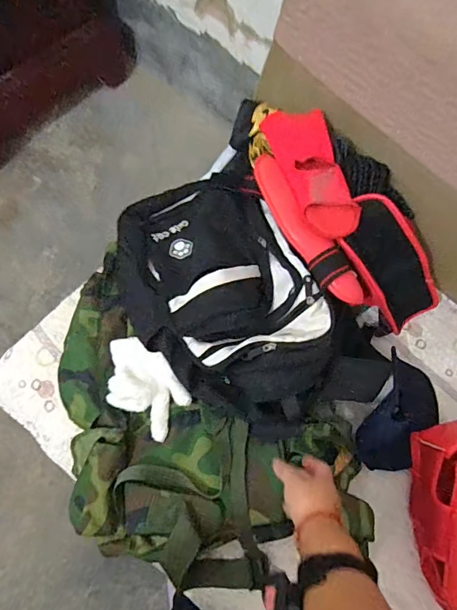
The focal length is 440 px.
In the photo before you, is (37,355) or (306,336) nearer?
(306,336)

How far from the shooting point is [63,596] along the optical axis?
3.590 feet

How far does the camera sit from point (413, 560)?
31.60 inches

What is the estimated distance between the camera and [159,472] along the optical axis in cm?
71.4

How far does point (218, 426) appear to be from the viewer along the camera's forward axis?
0.76 m

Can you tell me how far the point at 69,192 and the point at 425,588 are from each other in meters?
1.43

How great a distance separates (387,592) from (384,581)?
0.02 meters

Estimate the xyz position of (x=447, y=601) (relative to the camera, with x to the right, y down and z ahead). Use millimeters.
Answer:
(351, 475, 705)

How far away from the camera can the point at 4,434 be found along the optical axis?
1.20 meters

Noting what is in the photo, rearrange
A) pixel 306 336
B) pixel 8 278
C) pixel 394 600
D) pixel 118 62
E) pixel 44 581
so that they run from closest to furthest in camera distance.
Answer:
pixel 306 336 < pixel 394 600 < pixel 44 581 < pixel 8 278 < pixel 118 62

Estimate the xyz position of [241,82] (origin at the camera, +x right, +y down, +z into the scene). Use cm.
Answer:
(3.9, -68.5, 135.6)

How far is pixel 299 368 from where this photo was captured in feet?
2.26

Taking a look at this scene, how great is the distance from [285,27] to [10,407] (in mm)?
895

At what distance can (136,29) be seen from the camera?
4.944 ft

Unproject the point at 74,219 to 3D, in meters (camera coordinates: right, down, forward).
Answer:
(-0.511, -0.284, 1.454)

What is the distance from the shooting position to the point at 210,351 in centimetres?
71.2

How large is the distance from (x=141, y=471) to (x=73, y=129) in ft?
4.19

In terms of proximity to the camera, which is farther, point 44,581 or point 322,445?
point 44,581

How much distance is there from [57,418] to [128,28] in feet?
4.43

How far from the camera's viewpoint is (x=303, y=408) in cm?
71.8

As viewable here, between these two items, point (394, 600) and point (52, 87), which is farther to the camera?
point (52, 87)

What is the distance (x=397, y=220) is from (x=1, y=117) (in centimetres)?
126.8

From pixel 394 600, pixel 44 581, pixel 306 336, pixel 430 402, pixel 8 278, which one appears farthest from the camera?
pixel 8 278
